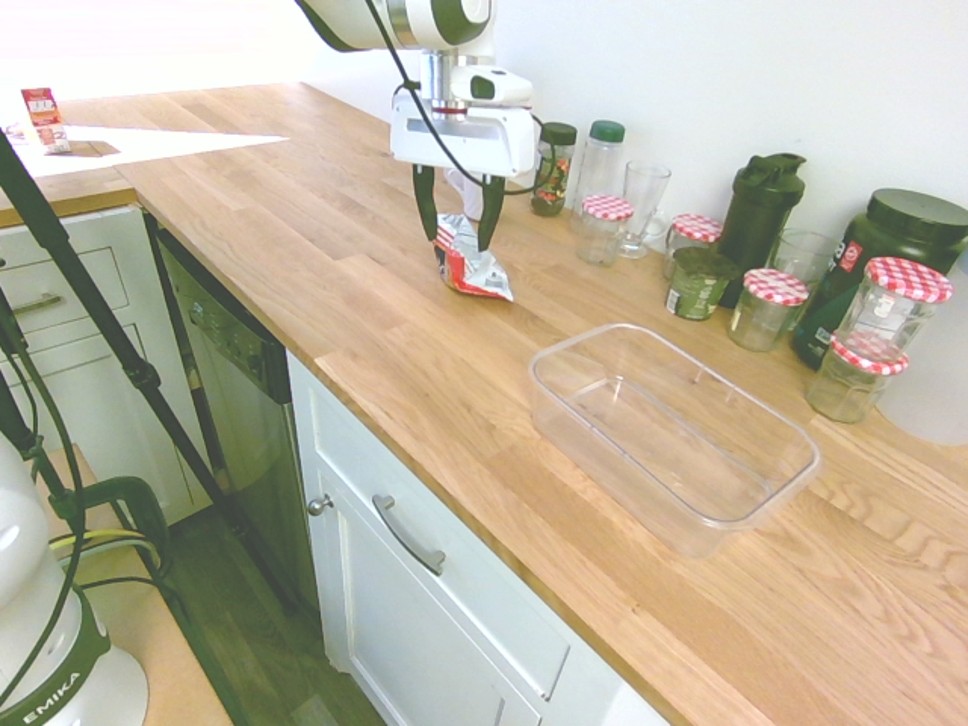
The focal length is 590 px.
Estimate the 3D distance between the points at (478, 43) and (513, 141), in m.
0.111
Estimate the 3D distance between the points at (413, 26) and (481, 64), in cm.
11.1
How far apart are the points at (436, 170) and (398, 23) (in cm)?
21.3
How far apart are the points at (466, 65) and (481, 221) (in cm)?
17.3
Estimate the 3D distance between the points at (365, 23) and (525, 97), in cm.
18.8
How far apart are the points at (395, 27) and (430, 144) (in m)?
0.165
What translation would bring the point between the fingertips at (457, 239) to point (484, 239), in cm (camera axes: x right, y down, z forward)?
3.6, 0.7, -3.5
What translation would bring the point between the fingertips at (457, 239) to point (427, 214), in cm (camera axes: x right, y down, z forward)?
-4.0, -3.4, 0.1
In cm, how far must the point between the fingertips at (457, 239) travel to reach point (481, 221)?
5.8
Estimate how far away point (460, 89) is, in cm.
65.3
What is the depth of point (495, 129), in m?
0.670
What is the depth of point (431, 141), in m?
0.724
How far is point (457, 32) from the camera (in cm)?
57.5
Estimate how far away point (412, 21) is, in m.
0.562
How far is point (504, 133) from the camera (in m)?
0.660
